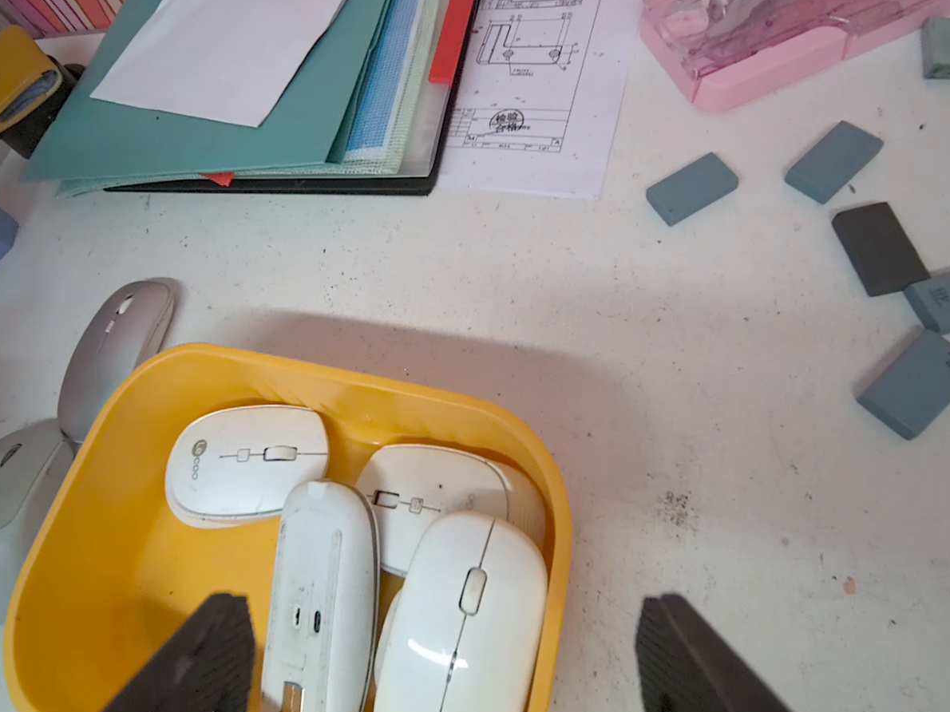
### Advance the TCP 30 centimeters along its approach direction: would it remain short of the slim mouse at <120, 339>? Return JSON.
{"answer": false}

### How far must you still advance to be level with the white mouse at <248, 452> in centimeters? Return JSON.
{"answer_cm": 16.7}

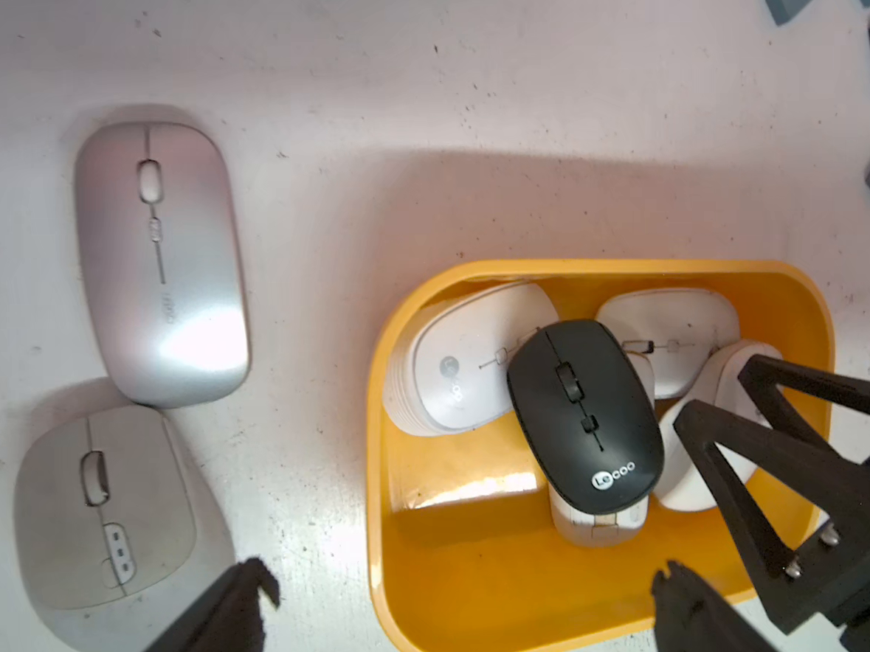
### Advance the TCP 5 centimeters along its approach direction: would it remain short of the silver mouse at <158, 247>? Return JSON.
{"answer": true}

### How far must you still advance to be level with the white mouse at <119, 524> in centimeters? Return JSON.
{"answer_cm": 7.4}

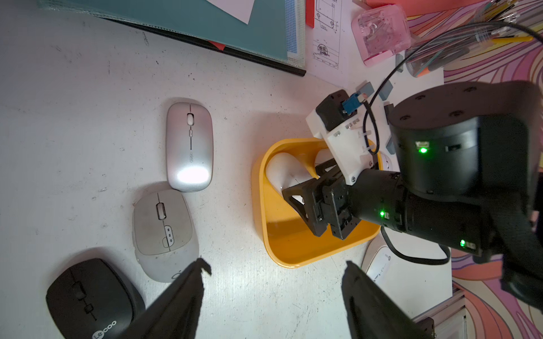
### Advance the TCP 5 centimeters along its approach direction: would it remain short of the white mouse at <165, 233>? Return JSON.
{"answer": true}

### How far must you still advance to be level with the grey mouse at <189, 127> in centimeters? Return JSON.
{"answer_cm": 17.6}

